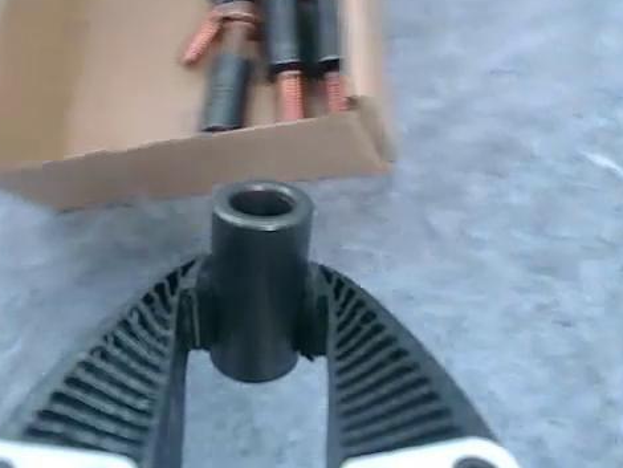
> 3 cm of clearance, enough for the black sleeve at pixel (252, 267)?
Yes.
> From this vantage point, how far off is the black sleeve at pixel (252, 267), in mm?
108 mm.
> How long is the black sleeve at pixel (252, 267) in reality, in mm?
40 mm.
